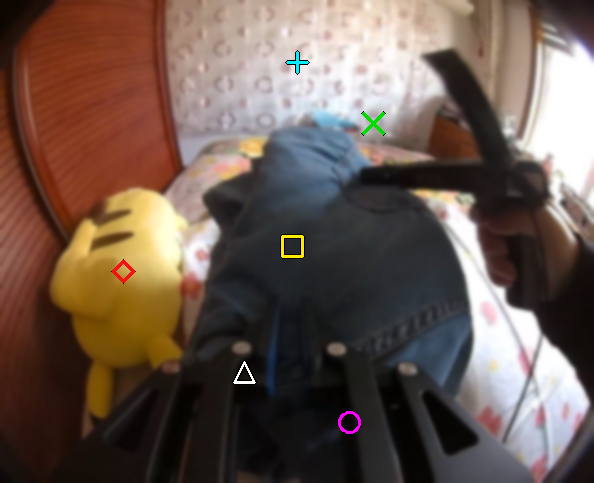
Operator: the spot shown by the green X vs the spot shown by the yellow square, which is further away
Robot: the spot shown by the green X
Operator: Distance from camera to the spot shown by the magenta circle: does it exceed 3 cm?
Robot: yes
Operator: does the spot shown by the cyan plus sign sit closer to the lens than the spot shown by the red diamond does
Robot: no
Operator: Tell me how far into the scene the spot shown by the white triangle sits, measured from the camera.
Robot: roughly 6.9 cm
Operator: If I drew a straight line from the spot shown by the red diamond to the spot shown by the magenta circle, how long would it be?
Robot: roughly 37.8 cm
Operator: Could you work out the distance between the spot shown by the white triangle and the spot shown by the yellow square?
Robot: roughly 7.2 cm
